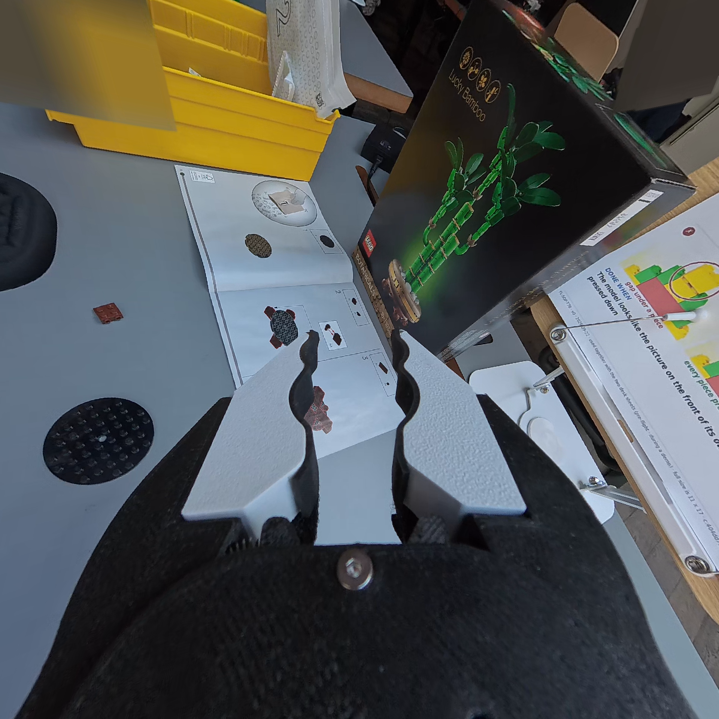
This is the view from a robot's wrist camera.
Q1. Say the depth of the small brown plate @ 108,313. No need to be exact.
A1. 26 centimetres

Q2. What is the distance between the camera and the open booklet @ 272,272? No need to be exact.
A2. 35 centimetres

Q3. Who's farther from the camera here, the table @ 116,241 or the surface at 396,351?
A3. the table @ 116,241

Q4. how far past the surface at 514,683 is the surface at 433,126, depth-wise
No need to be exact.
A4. 22 centimetres

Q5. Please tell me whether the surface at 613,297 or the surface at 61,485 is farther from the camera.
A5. the surface at 613,297

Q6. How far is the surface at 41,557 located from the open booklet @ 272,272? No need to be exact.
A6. 29 centimetres

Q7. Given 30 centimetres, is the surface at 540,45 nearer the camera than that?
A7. yes

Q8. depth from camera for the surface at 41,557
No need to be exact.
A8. 19 centimetres

